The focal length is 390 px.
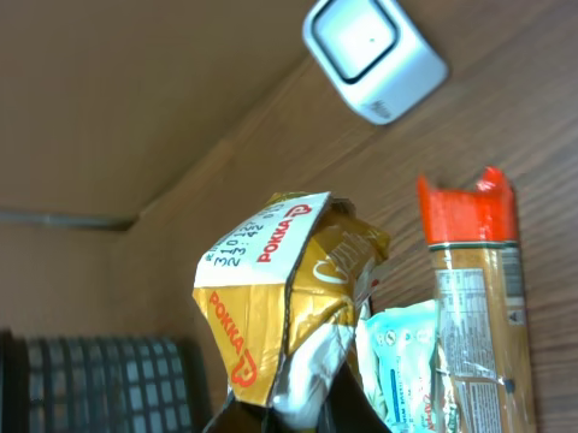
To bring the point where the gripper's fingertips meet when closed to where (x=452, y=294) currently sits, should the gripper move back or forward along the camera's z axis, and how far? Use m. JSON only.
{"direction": "forward", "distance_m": 0.205}

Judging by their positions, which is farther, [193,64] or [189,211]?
[189,211]

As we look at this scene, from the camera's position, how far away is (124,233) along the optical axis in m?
0.902

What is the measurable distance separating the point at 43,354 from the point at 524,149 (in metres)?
0.559

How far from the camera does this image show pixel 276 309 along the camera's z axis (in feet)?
0.235

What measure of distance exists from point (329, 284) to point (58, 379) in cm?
51.1

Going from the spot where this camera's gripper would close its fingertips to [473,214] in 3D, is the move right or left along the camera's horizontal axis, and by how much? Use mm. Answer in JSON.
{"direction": "right", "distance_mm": 144}

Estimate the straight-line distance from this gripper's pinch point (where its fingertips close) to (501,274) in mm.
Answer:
256

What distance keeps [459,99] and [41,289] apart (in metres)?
0.915

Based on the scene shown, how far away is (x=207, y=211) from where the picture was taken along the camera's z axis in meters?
0.664

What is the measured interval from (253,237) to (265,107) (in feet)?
1.688

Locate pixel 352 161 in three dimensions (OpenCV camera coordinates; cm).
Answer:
(7.4, -6.4, 45.6)

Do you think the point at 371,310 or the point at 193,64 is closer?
the point at 371,310

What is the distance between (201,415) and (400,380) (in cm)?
36.1

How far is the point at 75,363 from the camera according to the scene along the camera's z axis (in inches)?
19.17

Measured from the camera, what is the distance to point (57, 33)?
0.442m

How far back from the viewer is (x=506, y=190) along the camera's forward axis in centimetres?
32.0

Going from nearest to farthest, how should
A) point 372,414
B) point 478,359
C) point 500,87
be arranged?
point 372,414
point 478,359
point 500,87

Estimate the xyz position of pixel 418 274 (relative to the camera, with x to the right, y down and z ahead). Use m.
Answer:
(0.128, 0.058, 0.383)

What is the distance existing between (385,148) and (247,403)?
0.394 metres

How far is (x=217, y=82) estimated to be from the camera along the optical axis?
562mm

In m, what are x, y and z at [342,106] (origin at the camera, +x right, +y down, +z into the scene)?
(0.066, -0.135, 0.476)

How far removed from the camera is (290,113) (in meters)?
0.541

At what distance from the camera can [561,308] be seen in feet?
0.971

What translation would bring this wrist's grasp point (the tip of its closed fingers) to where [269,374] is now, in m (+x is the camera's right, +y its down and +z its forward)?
(-0.005, -0.007, -0.028)

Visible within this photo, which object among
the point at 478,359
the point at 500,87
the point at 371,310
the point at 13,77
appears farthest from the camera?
the point at 13,77

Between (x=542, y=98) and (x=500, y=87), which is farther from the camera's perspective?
(x=500, y=87)
